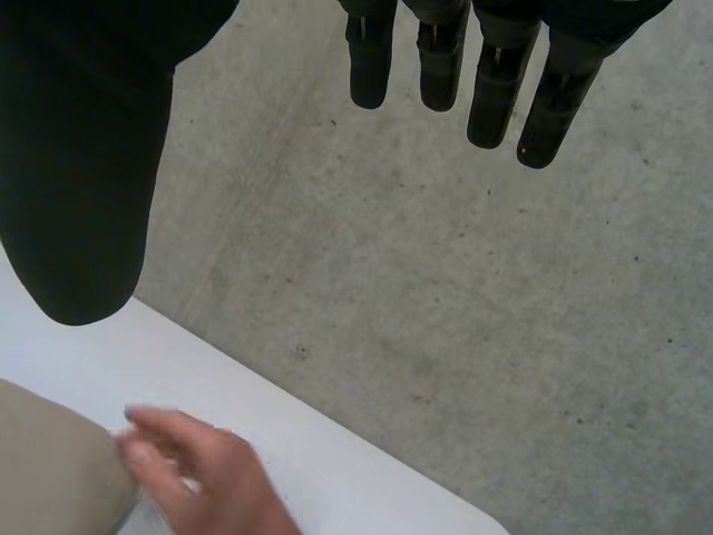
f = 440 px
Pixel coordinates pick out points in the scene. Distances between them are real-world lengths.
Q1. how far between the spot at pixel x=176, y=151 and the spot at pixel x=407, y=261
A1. 42.8 centimetres.

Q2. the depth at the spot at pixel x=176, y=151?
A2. 73.7 centimetres.

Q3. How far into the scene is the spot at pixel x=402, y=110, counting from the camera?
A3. 67.9 centimetres.

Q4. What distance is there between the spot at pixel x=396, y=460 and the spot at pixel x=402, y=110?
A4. 56.1 centimetres.

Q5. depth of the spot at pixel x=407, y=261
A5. 69.7 centimetres.

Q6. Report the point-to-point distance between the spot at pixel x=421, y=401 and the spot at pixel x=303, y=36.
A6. 61.4 centimetres.

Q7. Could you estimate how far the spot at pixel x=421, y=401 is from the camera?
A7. 71.3 centimetres.

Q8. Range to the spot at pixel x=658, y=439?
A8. 66.3 centimetres.

